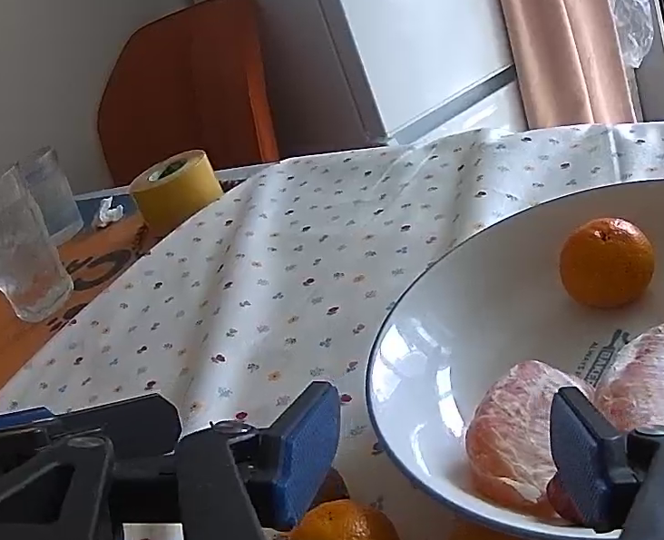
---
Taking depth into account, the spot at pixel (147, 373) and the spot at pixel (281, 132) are 92 cm apart.
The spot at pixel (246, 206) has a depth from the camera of 55 cm.
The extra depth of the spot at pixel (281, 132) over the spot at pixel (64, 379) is 83 cm.
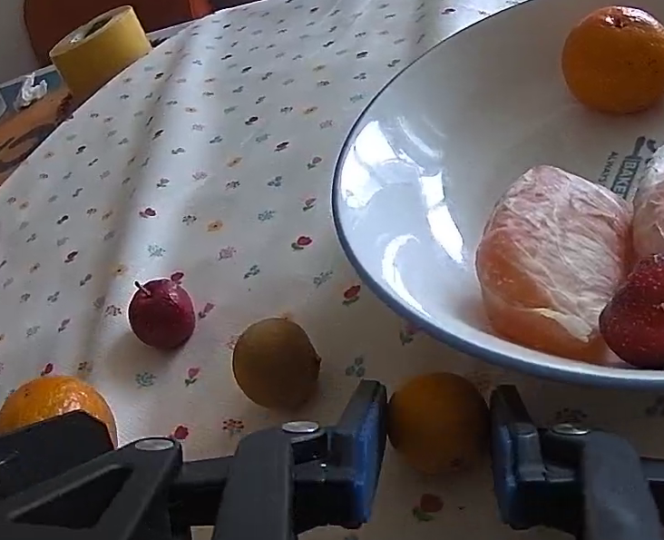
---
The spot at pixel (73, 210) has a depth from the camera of 35 cm.
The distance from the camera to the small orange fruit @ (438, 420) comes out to 13 cm.
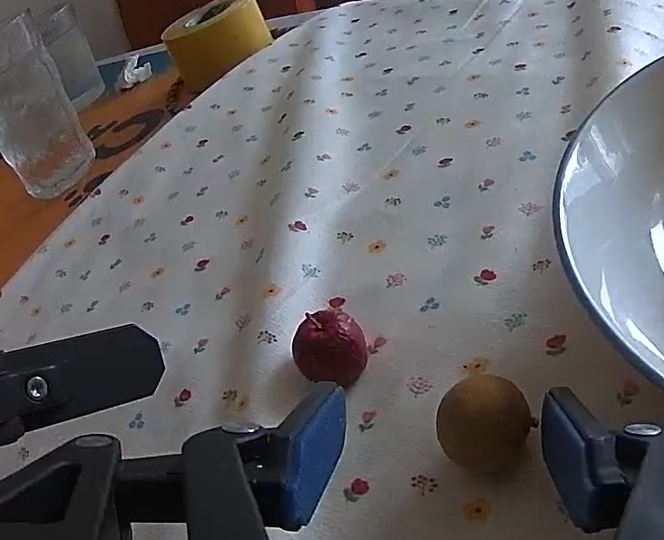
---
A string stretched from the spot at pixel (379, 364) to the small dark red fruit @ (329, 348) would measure 2 cm.
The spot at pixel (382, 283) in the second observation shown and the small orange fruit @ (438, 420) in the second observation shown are 4 cm apart.
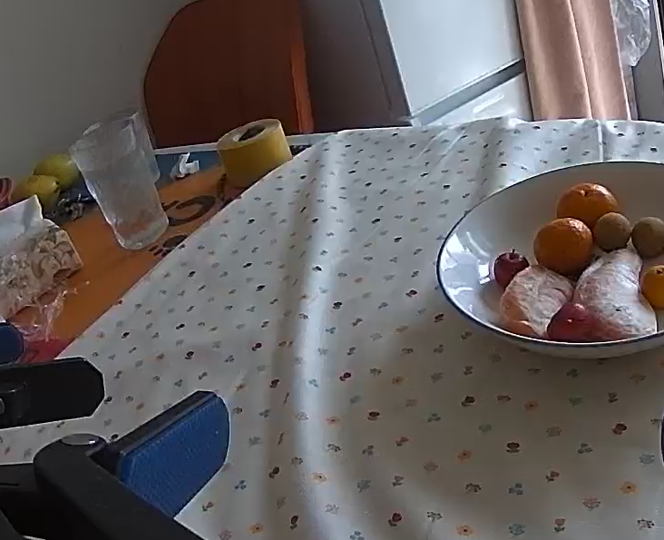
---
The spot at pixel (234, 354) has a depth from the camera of 48 cm.
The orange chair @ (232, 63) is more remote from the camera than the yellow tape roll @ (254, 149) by 61 cm.
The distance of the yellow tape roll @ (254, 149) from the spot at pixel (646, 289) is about 48 cm.
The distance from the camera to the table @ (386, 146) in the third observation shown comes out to 32 cm.
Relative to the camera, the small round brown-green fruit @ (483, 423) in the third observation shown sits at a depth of 16 cm.
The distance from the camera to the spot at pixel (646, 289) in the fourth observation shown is 36 cm.
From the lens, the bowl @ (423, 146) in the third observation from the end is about 23 cm away.
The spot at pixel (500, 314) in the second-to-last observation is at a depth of 21 cm.
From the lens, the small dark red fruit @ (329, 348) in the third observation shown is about 21 cm away.
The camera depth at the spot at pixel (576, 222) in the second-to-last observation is 18 cm.
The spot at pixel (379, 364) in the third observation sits 22 cm from the camera.
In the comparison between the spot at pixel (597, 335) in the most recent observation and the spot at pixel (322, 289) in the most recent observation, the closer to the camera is the spot at pixel (597, 335) in the most recent observation.
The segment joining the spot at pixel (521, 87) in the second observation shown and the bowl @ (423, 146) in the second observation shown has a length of 5 cm.
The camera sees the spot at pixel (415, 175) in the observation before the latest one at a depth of 29 cm.
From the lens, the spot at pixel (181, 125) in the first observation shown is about 122 cm away.
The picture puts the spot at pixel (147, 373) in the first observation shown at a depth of 40 cm.
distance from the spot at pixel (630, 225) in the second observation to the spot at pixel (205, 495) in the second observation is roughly 14 cm
